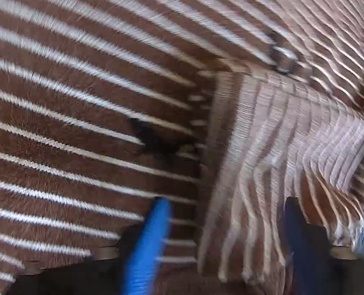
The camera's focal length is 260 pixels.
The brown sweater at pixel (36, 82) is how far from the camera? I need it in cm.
Approximately 13.6 cm.
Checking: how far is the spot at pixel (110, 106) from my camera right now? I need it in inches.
Roughly 6.2 in from the viewpoint.
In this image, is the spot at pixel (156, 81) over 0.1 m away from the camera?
Yes
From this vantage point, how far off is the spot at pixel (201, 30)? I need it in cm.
That's 17.5 cm.
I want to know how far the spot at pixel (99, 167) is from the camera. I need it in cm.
The camera is 15.9 cm from the spot at pixel (99, 167).
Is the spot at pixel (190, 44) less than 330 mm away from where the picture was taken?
Yes
